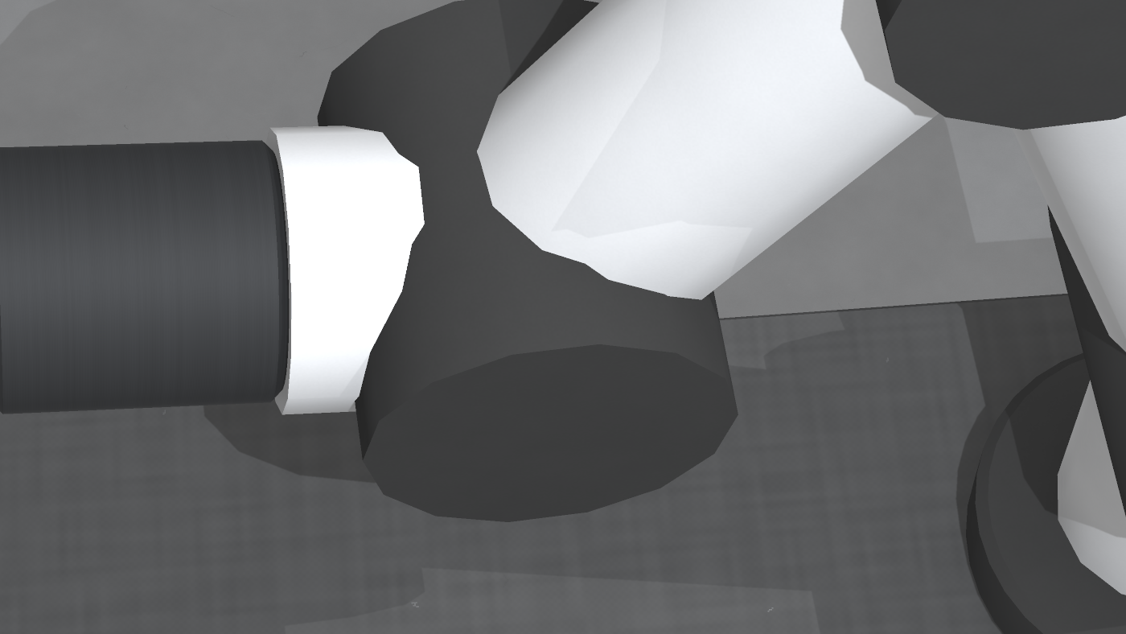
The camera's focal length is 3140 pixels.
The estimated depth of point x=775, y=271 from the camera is 211.3cm.
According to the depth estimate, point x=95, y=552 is 115.0cm from the camera.
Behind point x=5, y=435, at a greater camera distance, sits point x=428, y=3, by 104.3cm.
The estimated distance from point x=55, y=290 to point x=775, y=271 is 131.3cm.
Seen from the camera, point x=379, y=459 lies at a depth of 86.0cm.
